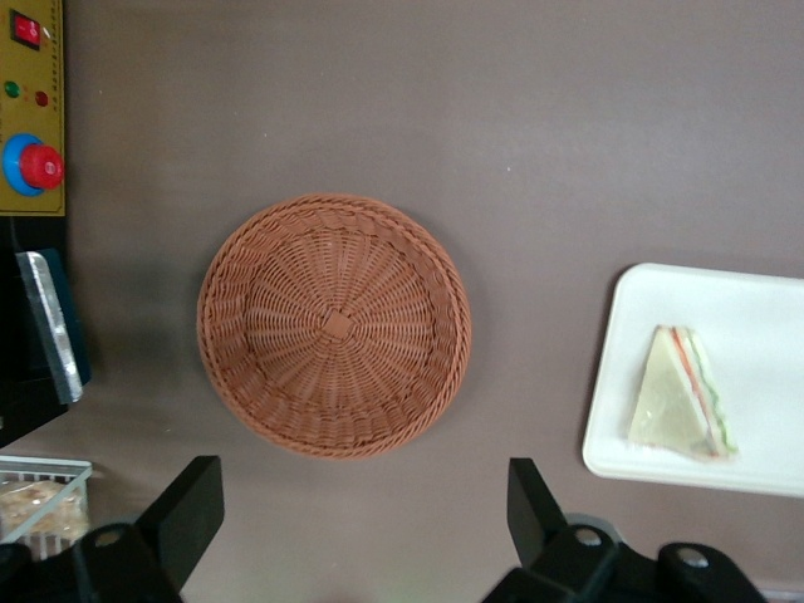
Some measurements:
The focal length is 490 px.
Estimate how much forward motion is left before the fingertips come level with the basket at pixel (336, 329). 0.395m
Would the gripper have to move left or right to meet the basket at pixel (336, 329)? left
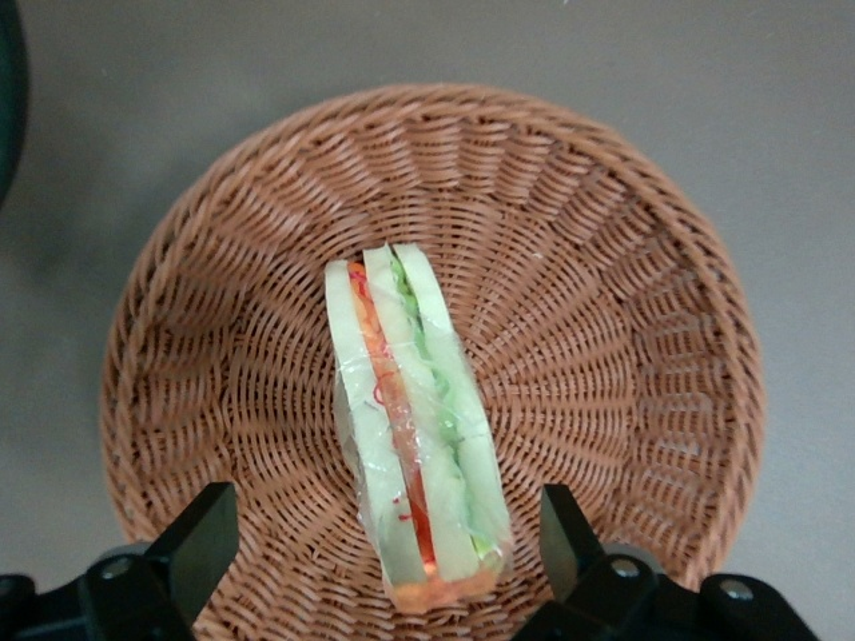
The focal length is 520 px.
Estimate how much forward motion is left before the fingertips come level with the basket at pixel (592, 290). 0.115m
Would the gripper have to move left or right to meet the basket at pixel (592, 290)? right
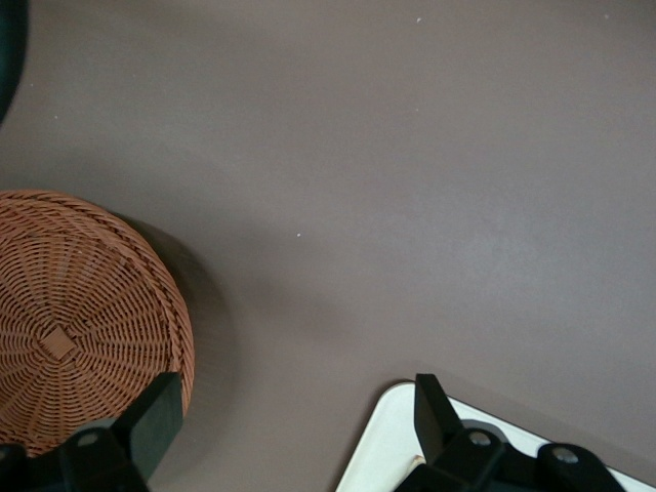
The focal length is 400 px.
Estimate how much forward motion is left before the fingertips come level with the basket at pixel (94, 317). 0.219m
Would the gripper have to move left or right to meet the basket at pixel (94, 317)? left
